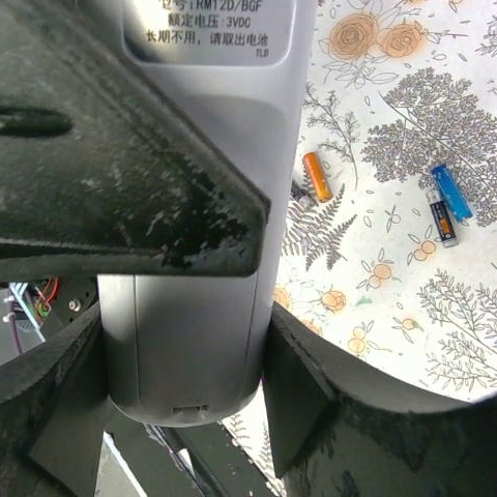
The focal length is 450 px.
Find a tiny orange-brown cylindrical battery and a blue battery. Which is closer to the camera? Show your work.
Tiny orange-brown cylindrical battery: pixel (311, 159), depth ≈ 37.6 cm
Blue battery: pixel (457, 206), depth ≈ 31.1 cm
Depths: 31.1 < 37.6
Closer to the camera: blue battery
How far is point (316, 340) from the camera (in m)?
0.104
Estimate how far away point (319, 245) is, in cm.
37.5
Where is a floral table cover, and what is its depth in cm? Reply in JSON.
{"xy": [472, 85], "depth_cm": 32.0}
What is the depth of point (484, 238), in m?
0.309
